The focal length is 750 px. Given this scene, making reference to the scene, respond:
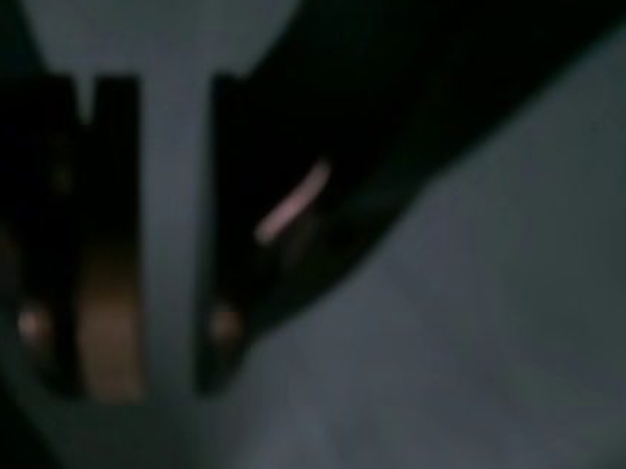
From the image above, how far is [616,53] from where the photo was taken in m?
0.159

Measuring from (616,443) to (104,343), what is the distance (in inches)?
4.12

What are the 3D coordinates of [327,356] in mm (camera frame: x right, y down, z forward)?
(4, 25, 156)

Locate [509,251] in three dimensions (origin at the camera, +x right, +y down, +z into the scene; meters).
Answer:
(0.037, 0.004, 0.158)

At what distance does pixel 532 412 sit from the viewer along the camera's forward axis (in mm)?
157

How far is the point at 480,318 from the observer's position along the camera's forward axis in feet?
0.516

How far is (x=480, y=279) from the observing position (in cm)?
15.7

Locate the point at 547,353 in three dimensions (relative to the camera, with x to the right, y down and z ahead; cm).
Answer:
(4.4, 2.3, 15.7)

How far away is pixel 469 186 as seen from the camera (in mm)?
158

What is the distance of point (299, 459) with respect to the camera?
0.156 m

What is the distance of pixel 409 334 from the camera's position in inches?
6.17

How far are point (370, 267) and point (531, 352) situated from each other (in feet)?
0.108

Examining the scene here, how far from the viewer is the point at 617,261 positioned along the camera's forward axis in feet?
0.519

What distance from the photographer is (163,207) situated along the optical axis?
15.6 cm
